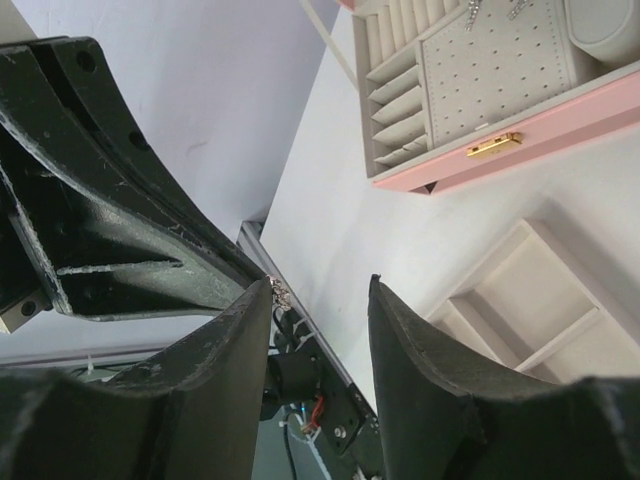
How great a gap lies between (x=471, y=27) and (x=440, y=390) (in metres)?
0.305

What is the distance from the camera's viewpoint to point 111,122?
0.517ft

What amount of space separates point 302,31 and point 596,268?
0.496 m

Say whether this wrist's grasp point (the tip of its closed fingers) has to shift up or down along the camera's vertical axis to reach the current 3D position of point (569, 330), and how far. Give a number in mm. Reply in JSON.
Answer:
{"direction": "down", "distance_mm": 44}

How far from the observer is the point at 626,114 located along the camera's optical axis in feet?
0.900

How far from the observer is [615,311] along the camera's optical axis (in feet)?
0.887

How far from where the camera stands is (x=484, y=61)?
289 mm

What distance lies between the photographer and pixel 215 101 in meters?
0.617

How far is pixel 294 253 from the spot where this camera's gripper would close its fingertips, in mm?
473

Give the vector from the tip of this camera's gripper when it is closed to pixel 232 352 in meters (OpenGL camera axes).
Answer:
(-0.017, -0.005, 0.064)

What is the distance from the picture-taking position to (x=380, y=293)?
127mm

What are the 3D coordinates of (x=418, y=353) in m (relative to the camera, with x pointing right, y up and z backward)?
(0.019, -0.022, -0.084)

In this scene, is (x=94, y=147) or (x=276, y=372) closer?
(x=94, y=147)

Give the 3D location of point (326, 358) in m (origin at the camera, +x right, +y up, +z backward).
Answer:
(0.008, -0.148, -0.537)

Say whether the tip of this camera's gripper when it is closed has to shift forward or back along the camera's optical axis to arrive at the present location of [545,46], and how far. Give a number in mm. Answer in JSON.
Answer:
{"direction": "forward", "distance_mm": 103}

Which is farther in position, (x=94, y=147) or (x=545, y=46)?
(x=545, y=46)

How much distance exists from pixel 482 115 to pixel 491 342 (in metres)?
0.174

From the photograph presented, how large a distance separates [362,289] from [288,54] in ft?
1.188

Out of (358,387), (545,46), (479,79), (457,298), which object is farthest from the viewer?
(358,387)

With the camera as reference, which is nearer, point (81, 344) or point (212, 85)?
point (212, 85)

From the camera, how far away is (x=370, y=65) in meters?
0.390

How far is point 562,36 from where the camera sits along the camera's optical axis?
0.245 m

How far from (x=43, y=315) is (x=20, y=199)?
25.18 inches

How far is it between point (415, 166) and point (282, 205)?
0.346 meters

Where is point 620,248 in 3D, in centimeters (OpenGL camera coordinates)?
(20.1, -0.6, -28.4)

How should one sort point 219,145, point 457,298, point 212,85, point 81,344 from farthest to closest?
point 81,344 > point 219,145 > point 212,85 > point 457,298

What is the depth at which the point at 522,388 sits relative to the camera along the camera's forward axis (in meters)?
0.060
